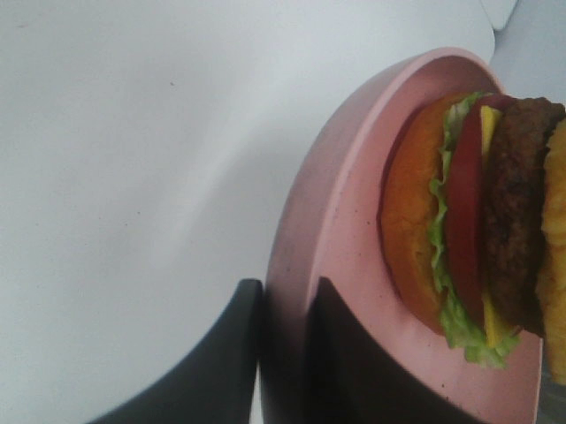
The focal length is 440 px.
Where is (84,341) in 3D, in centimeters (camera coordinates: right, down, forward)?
(-11.2, 8.2, 25.1)

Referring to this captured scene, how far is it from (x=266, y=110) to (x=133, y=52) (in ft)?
0.340

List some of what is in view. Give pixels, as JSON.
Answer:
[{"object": "burger", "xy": [482, 222]}, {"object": "pink dish", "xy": [332, 239]}]

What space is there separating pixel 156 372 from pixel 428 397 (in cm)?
25.0

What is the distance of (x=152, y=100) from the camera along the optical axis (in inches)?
10.81

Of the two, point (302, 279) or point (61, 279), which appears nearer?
point (302, 279)

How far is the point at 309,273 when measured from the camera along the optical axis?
0.328 ft

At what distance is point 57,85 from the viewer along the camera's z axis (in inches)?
9.54

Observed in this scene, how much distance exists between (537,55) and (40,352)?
556mm

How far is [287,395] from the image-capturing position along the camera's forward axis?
0.099 metres

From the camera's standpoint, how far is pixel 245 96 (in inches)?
12.61

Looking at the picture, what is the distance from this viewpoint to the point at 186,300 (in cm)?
29.3

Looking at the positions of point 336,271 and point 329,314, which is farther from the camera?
point 336,271

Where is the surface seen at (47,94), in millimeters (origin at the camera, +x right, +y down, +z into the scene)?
(-126, -55, 239)

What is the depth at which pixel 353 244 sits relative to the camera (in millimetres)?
155

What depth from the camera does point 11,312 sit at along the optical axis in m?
0.228

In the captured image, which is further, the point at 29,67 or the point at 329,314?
the point at 29,67

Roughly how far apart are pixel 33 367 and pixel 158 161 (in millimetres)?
132
